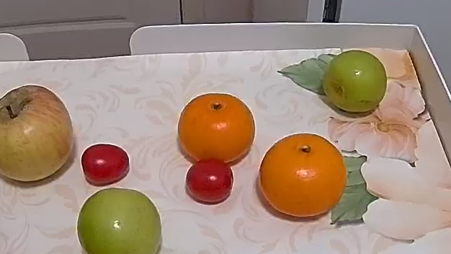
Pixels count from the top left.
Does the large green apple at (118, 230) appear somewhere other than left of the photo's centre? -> no
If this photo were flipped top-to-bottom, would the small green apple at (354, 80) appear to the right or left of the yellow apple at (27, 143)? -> right
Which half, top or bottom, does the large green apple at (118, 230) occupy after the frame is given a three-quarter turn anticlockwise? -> top
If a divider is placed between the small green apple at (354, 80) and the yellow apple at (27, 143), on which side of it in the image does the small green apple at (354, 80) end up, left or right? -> right
